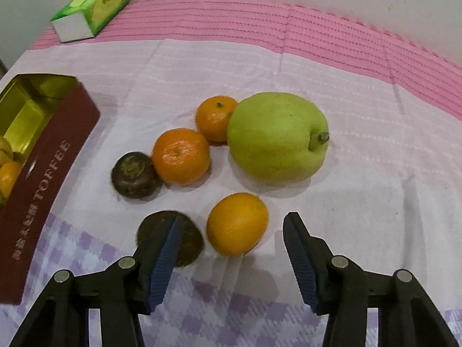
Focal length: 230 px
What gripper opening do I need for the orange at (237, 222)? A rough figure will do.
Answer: 0.04 m
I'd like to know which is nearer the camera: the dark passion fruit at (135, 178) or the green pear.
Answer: the green pear
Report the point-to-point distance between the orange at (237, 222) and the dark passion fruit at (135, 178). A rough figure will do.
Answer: 0.08 m
